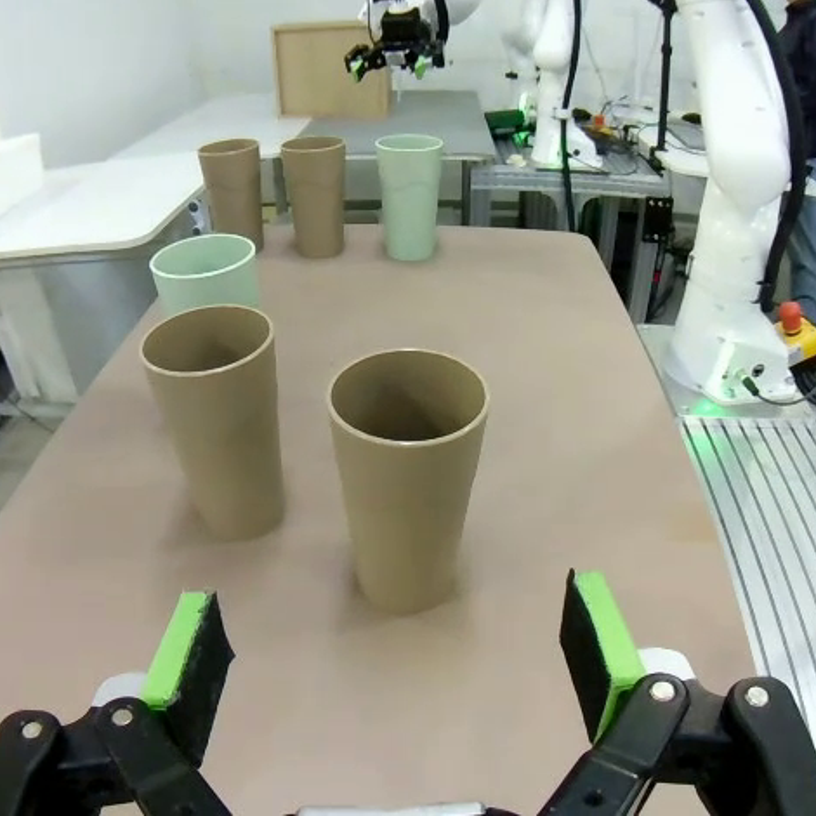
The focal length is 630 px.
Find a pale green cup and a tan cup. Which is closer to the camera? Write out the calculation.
Pale green cup: at (410, 160), depth ≈ 75.1 cm
Tan cup: at (214, 386), depth ≈ 36.9 cm
Compare the depths: 36.9 < 75.1
Answer: tan cup
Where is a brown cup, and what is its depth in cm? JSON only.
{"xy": [315, 160], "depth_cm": 77.7}
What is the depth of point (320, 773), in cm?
31.9
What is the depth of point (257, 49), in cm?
288.8
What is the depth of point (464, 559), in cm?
44.0
